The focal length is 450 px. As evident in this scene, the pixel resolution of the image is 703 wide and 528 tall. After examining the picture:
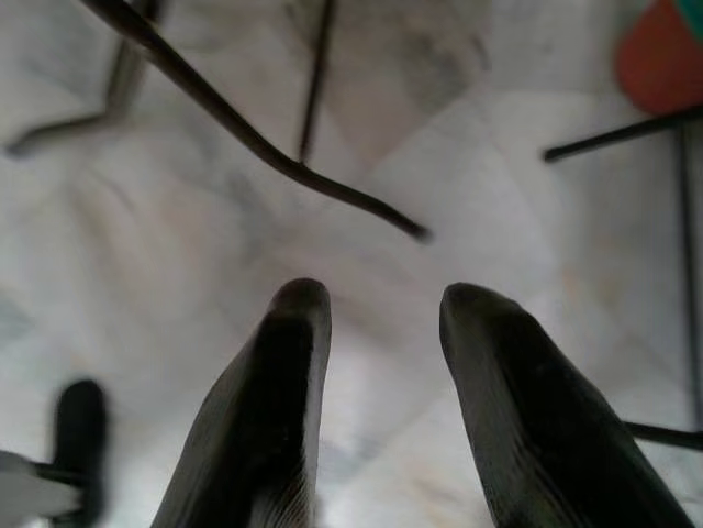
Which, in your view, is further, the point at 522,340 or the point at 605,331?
the point at 605,331

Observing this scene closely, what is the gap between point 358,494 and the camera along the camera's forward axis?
0.619 m

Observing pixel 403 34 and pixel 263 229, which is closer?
pixel 263 229

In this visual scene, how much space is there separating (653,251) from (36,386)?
1038 mm

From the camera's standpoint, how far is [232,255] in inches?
25.83

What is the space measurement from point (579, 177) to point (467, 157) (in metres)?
0.219

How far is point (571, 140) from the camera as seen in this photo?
831 mm

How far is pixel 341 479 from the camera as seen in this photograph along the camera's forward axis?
620 mm

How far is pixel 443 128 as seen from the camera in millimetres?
809

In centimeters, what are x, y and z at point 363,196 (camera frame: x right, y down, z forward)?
(1.4, -8.4, 58.9)

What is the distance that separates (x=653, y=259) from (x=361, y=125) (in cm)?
59.7

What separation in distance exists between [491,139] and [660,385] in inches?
20.85

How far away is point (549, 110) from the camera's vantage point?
835mm

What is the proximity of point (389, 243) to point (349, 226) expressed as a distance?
6.9cm

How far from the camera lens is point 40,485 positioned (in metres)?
0.485

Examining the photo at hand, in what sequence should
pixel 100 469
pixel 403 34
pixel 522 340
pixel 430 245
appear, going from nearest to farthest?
pixel 522 340 < pixel 100 469 < pixel 430 245 < pixel 403 34

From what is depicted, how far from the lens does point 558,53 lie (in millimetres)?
855

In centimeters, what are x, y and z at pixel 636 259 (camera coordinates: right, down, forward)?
(53.0, -0.1, 82.2)

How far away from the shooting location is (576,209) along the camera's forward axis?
0.815 m

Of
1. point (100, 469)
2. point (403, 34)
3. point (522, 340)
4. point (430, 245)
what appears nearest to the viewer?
point (522, 340)

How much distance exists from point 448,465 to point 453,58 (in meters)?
0.709

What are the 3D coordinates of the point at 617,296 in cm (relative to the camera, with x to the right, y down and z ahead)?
(48.5, 6.7, 80.5)

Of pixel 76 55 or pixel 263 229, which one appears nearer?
pixel 263 229
